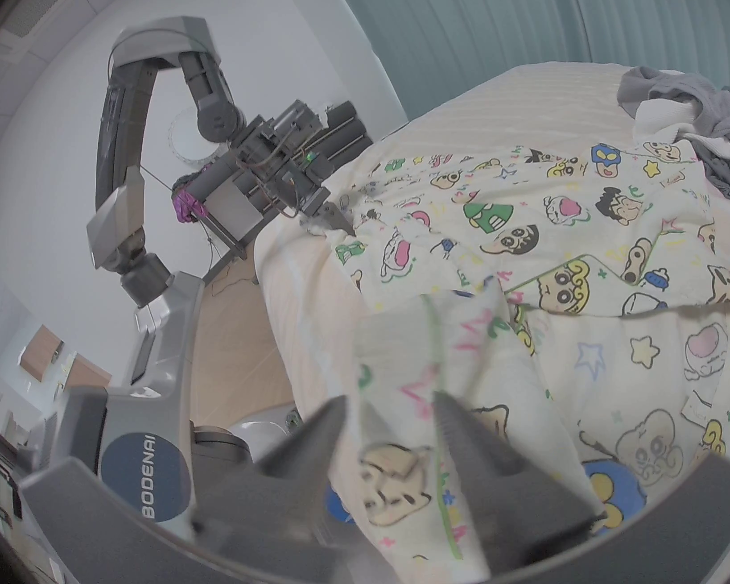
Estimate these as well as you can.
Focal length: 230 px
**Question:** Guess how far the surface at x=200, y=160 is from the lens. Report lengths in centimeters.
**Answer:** about 156.0cm

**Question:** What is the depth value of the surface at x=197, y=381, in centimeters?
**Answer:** about 121.5cm

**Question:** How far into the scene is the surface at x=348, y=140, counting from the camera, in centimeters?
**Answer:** about 176.9cm

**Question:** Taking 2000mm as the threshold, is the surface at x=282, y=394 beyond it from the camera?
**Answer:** no

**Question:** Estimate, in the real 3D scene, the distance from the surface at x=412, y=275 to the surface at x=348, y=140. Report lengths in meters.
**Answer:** about 2.041m

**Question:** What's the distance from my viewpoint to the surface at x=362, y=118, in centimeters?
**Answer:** about 175.0cm

